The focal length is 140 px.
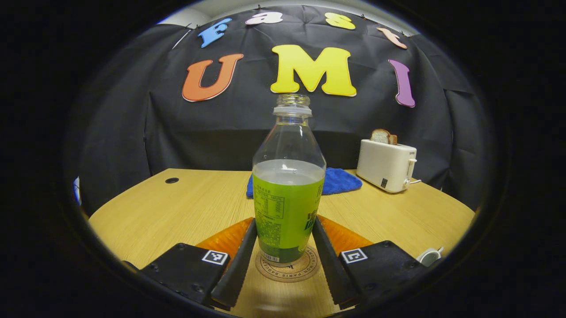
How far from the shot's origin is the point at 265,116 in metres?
0.470

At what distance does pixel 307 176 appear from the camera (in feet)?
0.312

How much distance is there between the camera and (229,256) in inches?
2.59

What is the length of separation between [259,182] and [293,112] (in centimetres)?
6.4

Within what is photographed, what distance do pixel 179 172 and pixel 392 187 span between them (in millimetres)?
732

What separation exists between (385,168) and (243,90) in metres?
0.570

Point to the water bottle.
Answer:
(287, 194)

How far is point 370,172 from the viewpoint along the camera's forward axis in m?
0.402

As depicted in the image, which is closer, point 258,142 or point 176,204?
point 176,204

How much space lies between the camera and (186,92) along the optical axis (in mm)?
442

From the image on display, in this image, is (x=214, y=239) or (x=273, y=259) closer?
(x=214, y=239)

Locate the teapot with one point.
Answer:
(429, 256)

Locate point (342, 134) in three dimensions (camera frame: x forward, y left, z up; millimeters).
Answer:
(490, -224, 122)

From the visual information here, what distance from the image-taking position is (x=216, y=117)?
0.467 meters

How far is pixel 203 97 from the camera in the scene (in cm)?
45.4

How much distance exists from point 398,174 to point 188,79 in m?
0.912

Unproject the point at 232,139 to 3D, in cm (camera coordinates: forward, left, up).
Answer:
(48.8, 18.7, 9.5)

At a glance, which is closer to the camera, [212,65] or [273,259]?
[273,259]

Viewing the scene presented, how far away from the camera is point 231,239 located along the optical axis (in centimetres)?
9.4

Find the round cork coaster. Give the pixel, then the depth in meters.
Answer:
[287,268], 0.120 meters
